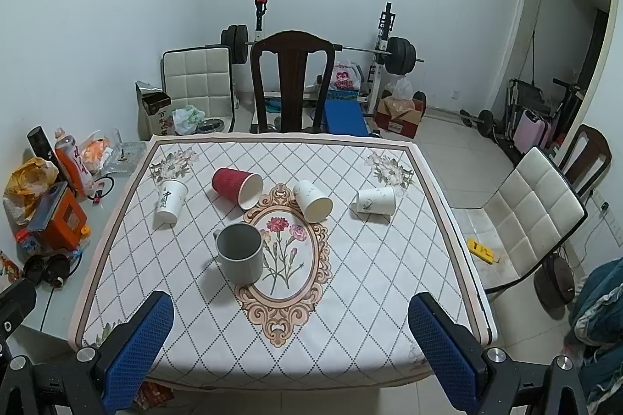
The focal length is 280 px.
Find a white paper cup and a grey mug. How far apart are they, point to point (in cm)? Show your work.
White paper cup: at (316, 206), depth: about 63.6 cm
Grey mug: at (240, 241), depth: about 53.2 cm
Offset across the image: about 16.9 cm
Depth offset = 63.6 - 53.2 = 10.4 cm
Distance = sqrt(offset across the image^2 + depth offset^2) = sqrt(16.9^2 + 10.4^2) = 19.8 cm
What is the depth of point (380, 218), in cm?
68.9
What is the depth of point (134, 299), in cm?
51.3
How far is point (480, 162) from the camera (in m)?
2.181
